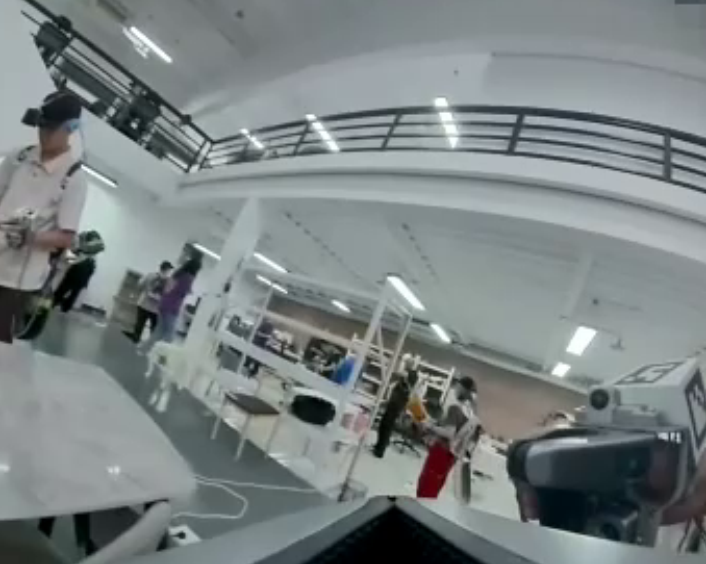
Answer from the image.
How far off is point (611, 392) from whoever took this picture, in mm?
203 mm.

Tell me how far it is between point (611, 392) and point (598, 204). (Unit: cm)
222.5 cm.

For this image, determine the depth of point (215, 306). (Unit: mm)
3490 mm.

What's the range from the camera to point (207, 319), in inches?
136.1 in.

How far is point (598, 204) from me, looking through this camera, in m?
1.783 m.

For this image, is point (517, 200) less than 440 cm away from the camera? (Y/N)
Y.

